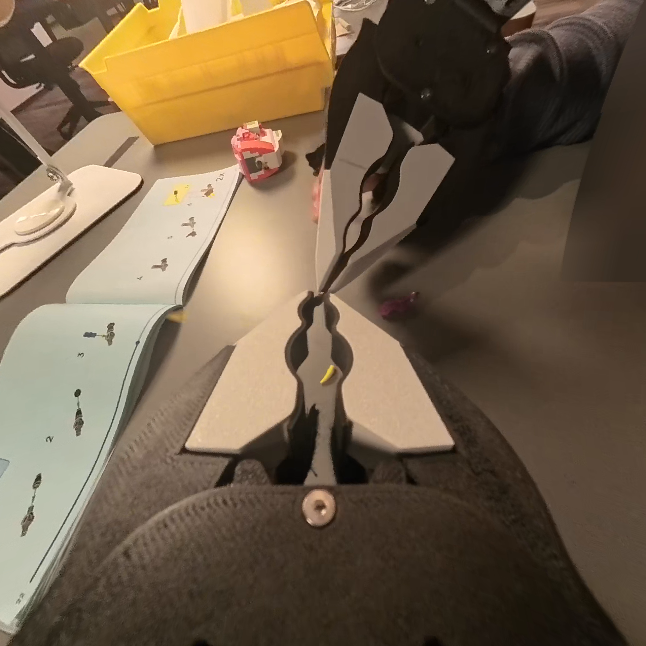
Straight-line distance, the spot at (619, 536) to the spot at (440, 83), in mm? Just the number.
220
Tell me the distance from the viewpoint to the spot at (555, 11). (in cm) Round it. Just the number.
180
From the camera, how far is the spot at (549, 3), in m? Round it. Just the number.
1.81
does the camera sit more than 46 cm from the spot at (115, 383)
No.
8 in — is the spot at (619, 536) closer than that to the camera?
Yes.
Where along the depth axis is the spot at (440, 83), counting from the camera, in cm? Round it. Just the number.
14
